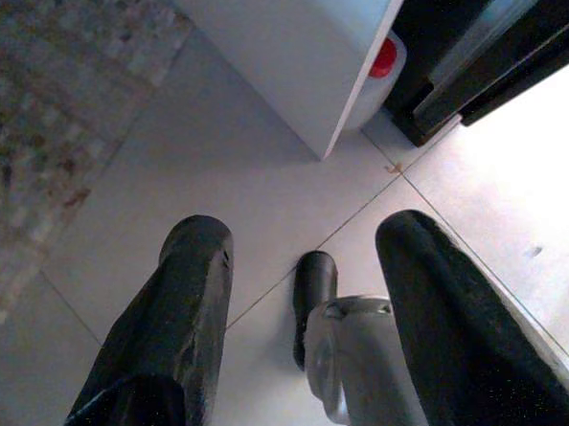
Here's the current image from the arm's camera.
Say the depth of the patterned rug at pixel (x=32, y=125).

~26.3 in.

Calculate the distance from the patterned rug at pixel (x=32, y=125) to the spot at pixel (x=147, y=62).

~9.0 in.

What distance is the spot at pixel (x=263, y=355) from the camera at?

~24.7 in.

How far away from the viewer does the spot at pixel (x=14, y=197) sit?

~26.0 in.

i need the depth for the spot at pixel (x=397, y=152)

~25.1 in.

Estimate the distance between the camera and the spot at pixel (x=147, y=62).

~26.4 in.

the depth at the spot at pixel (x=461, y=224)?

~24.8 in.

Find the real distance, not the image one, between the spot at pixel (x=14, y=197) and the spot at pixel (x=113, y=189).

~6.8 in.

